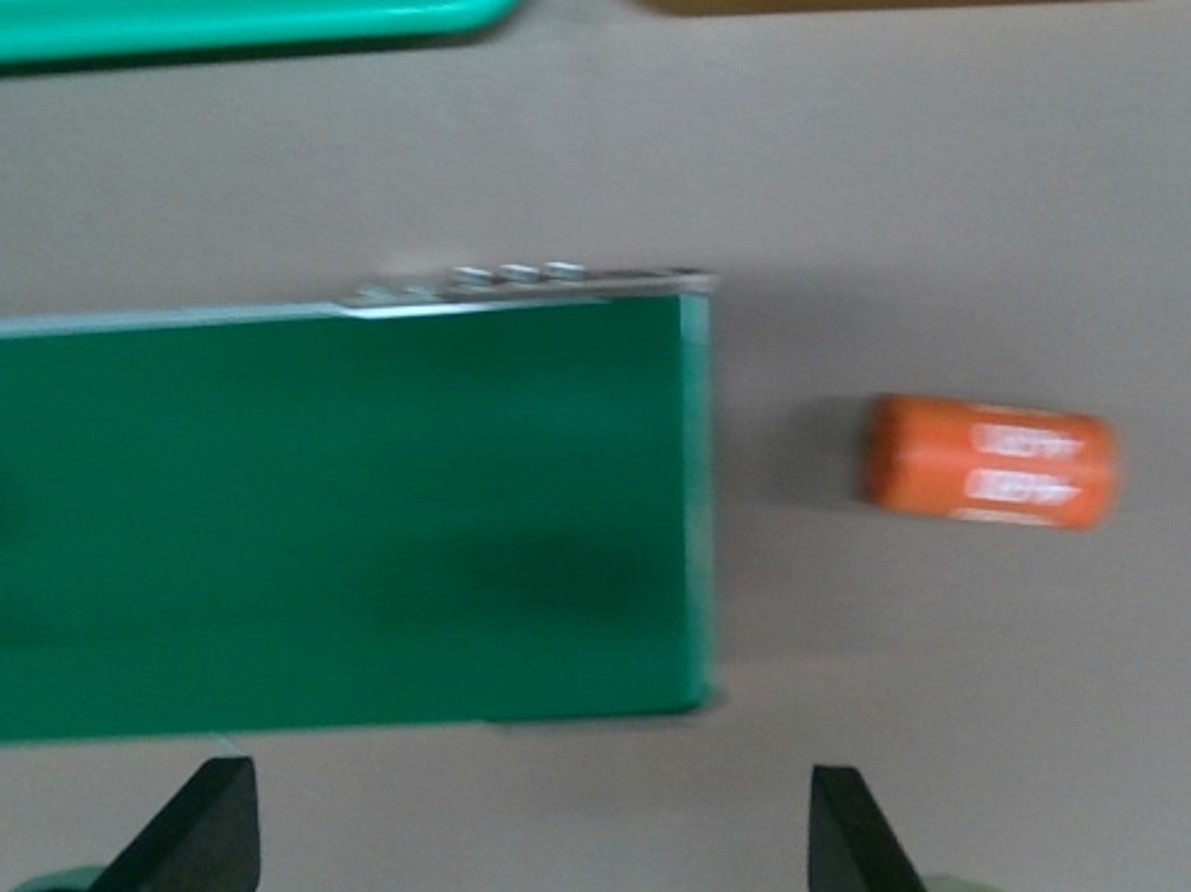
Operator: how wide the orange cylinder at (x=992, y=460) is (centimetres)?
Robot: 4.3
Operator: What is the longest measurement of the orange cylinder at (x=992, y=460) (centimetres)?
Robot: 9.3
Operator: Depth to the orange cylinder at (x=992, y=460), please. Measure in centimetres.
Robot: 34.3
